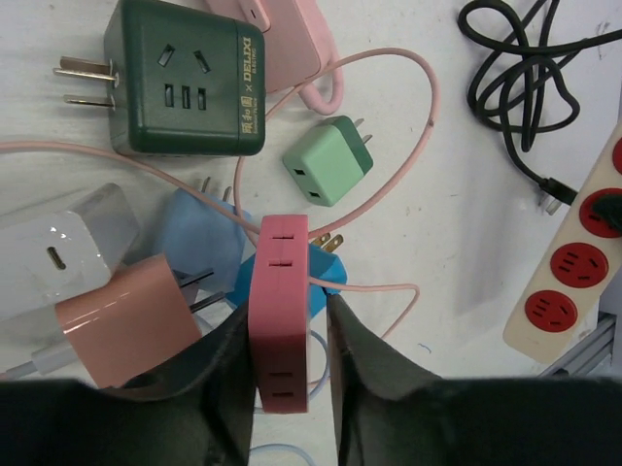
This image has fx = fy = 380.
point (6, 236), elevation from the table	6.3 cm
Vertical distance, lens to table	21.1 cm
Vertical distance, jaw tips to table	9.1 cm
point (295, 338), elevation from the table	12.8 cm
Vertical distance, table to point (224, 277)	4.0 cm
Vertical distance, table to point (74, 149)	0.0 cm
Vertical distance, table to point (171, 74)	5.7 cm
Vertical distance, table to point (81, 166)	0.0 cm
